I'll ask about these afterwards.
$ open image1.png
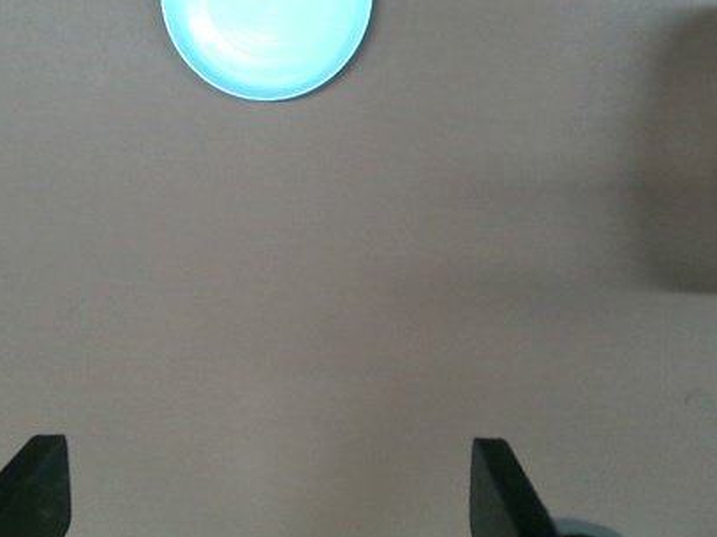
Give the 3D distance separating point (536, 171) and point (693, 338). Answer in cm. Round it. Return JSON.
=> {"answer_cm": 22}
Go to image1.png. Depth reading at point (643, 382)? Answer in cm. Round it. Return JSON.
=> {"answer_cm": 68}
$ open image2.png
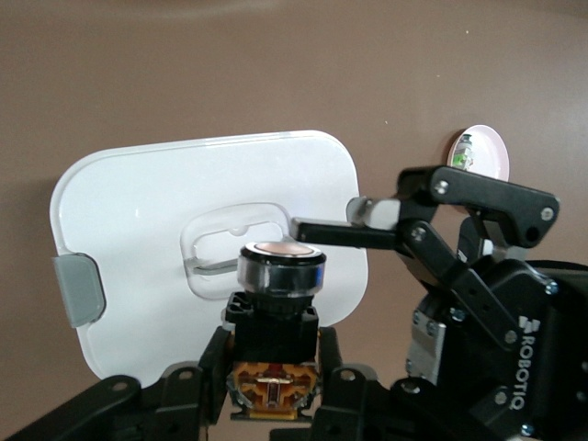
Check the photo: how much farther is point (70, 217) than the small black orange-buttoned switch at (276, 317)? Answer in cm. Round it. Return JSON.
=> {"answer_cm": 17}
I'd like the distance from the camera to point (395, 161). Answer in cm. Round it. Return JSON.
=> {"answer_cm": 67}
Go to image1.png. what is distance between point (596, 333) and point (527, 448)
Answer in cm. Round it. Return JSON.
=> {"answer_cm": 13}
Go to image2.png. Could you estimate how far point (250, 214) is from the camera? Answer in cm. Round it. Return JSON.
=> {"answer_cm": 39}
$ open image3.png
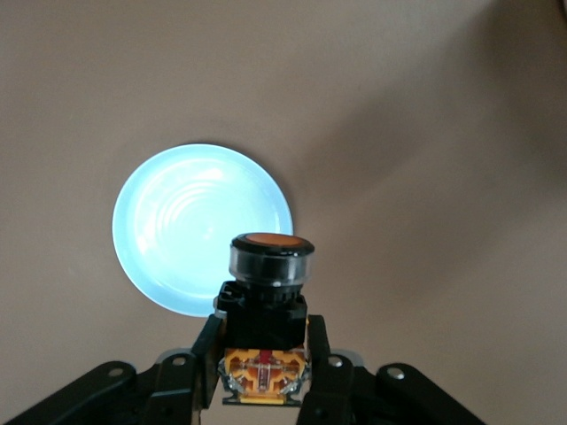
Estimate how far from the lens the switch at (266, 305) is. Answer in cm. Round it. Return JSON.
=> {"answer_cm": 14}
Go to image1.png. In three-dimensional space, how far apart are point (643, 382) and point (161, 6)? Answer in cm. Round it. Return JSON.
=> {"answer_cm": 57}
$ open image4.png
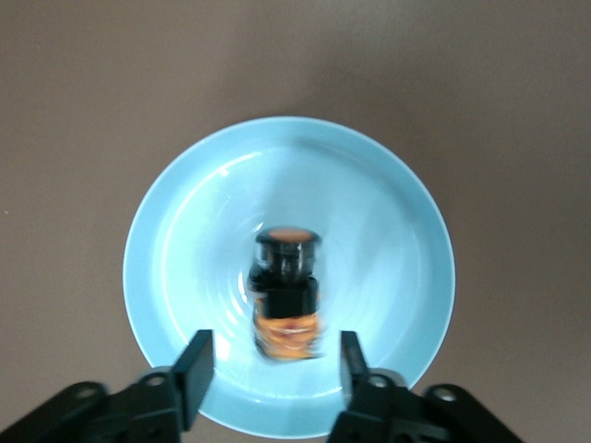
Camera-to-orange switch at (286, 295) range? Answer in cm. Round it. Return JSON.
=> {"answer_cm": 19}
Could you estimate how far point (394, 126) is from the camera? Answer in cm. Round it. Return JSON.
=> {"answer_cm": 21}
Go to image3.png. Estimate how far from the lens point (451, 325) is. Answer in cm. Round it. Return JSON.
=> {"answer_cm": 42}
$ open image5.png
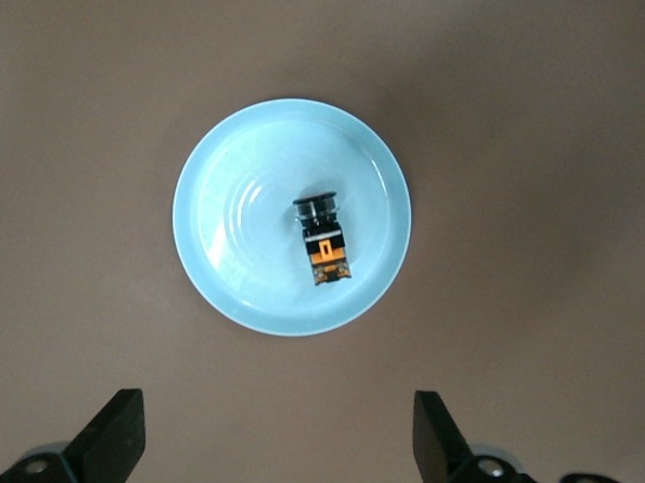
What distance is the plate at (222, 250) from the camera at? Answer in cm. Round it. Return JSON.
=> {"answer_cm": 37}
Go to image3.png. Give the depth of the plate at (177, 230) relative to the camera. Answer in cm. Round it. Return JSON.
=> {"answer_cm": 37}
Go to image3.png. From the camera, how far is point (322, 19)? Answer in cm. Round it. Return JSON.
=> {"answer_cm": 34}
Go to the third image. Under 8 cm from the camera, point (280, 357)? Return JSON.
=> {"answer": false}
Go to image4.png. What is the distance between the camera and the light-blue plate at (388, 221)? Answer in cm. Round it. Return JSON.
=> {"answer_cm": 20}
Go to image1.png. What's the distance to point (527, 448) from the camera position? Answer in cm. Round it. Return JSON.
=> {"answer_cm": 70}
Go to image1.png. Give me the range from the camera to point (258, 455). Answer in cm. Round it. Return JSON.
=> {"answer_cm": 70}
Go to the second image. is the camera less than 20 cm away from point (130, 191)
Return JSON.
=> {"answer": false}
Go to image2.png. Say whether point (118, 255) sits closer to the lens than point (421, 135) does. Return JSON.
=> {"answer": true}
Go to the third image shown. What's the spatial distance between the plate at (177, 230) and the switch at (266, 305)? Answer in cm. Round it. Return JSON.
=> {"answer_cm": 25}
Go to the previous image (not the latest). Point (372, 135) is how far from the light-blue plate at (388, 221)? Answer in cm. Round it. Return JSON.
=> {"answer_cm": 5}
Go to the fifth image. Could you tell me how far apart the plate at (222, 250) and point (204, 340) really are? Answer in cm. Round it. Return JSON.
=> {"answer_cm": 8}
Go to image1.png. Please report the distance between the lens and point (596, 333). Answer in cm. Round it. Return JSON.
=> {"answer_cm": 67}
